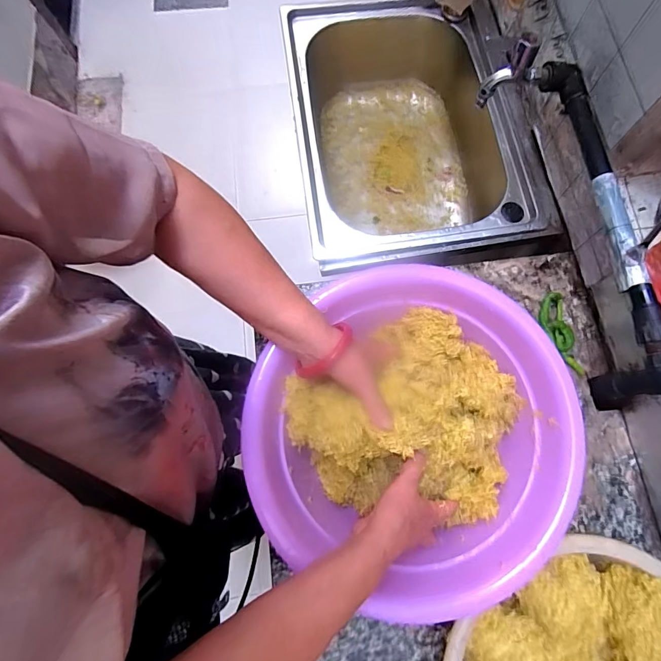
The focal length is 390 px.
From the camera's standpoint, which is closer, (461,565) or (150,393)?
(150,393)

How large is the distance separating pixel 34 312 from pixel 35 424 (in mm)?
57

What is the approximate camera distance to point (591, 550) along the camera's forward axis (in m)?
0.381

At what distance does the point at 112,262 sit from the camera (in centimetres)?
34.9

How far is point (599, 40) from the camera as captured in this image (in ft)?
1.419

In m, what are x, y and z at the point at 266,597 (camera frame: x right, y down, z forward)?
(-0.049, 0.215, 0.335)

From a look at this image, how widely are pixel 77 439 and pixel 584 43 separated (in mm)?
669

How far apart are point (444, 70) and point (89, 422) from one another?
885mm

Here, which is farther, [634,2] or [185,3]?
[185,3]

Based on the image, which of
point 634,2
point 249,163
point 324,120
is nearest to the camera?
point 634,2

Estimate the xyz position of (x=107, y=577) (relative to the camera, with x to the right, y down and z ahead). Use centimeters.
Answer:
(-10.5, 11.8, 20.8)

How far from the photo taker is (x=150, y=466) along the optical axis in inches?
11.39

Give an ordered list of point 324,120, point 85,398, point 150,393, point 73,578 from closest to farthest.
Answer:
point 73,578, point 85,398, point 150,393, point 324,120

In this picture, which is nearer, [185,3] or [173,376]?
[173,376]

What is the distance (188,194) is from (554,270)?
500 mm

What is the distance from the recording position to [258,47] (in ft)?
4.878

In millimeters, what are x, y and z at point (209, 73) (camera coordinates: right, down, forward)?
(-462, -1010, 1556)

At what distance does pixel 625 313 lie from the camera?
19.52 inches

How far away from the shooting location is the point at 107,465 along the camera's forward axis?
0.260 metres

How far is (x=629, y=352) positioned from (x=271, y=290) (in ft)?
1.528

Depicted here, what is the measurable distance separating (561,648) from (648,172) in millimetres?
547

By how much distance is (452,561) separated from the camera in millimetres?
417

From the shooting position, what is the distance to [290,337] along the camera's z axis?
0.401 m
